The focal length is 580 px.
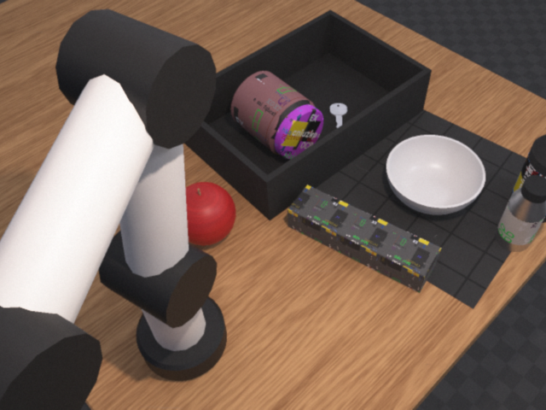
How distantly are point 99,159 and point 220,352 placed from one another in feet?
1.098

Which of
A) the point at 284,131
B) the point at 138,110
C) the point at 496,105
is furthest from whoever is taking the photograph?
the point at 496,105

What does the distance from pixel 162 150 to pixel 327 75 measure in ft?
1.797

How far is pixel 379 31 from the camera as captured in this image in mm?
974

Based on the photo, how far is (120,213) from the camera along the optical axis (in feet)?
1.151

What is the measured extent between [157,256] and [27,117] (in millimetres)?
516

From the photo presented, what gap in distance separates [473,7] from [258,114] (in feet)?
6.562

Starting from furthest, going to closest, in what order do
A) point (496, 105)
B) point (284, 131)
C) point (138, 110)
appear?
1. point (496, 105)
2. point (284, 131)
3. point (138, 110)

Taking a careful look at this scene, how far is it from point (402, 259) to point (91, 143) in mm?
410

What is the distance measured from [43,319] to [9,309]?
0.017 m

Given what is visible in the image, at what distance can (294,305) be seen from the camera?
659 millimetres

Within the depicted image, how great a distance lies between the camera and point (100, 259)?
33.8 cm

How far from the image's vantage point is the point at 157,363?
0.588 meters

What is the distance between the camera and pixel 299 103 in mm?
745

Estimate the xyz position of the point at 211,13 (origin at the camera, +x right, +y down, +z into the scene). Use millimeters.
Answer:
(-109, -339, 1025)

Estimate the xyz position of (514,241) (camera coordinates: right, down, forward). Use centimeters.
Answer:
(28.6, 4.3, 67.4)

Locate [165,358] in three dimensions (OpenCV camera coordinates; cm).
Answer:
(-11.0, 15.6, 59.0)

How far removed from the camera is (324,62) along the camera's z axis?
36.30 inches

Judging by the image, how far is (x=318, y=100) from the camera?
34.15 inches

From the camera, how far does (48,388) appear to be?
290mm

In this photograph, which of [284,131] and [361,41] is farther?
[361,41]

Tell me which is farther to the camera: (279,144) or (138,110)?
(279,144)

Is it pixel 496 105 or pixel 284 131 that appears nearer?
pixel 284 131
